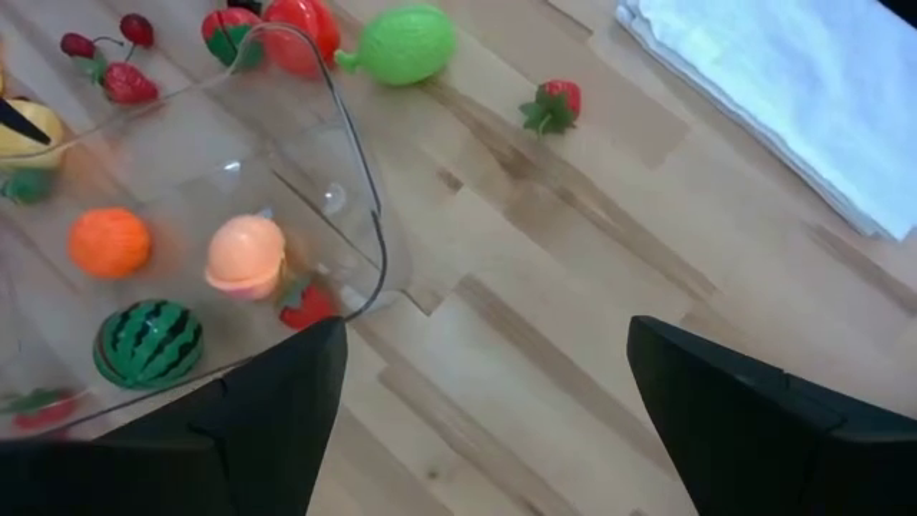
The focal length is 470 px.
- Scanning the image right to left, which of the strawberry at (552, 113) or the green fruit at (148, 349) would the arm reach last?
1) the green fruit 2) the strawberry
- 1
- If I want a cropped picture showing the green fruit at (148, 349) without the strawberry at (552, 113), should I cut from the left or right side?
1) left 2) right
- 2
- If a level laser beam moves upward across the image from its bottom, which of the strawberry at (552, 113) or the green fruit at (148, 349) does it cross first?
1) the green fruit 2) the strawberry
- 1
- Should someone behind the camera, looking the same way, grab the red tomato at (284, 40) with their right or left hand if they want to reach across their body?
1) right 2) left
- 1
